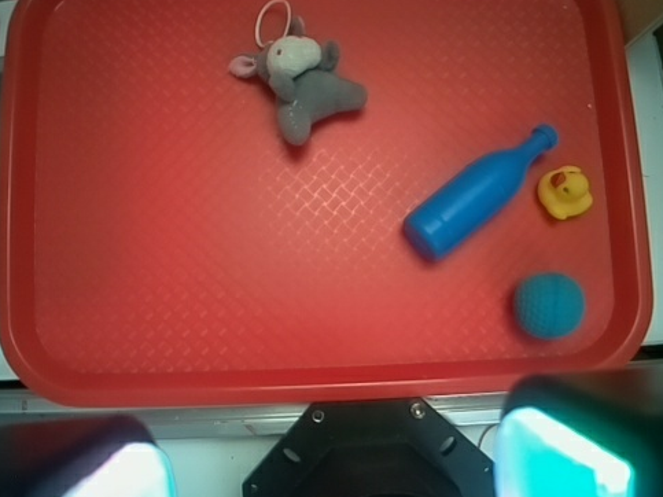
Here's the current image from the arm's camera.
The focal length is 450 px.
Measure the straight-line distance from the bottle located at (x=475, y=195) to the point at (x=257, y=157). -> Approx. 14.0 cm.
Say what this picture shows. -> It shows a red tray holding a grey plush animal, a blue bottle, a yellow rubber duck and a teal ball, seen from above by a gripper's camera.
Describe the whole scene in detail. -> A red tray with a textured surface holds a grey plush animal with a white loop, a blue bottle, a small yellow rubber duck and a teal textured ball. The plush lies near the top of the tray, while the other three items are towards the right. Parts of a dark gripper show along the bottom edge of the picture.
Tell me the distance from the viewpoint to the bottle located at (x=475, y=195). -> Approx. 27.3 cm.
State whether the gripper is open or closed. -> The gripper is open.
